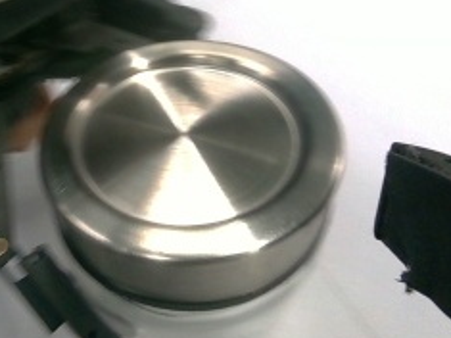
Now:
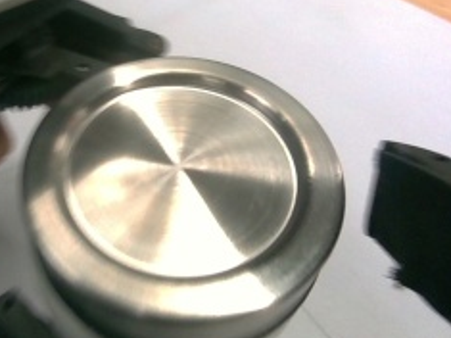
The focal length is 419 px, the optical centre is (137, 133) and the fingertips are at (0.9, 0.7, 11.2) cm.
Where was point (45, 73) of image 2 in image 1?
[82, 48]
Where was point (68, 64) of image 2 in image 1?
[106, 39]
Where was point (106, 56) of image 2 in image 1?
[147, 32]
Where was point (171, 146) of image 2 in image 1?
[179, 117]
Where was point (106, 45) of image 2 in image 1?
[147, 21]
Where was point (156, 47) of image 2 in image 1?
[194, 24]
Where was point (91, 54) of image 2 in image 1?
[131, 30]
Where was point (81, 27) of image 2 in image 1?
[123, 3]
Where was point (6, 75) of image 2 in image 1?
[47, 49]
